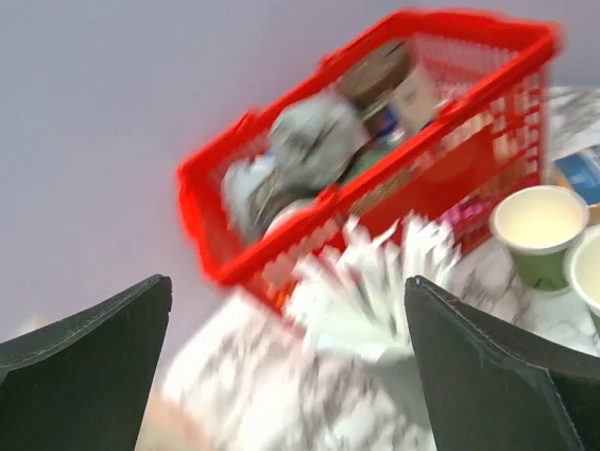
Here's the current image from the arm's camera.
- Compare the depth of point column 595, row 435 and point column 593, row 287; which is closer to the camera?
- point column 595, row 435
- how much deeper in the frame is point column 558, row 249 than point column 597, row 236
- about 15 centimeters
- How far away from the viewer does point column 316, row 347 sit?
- about 33 centimeters
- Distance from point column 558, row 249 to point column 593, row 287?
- about 16 centimeters
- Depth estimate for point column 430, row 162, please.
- about 45 centimeters
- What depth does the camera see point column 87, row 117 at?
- about 57 centimeters
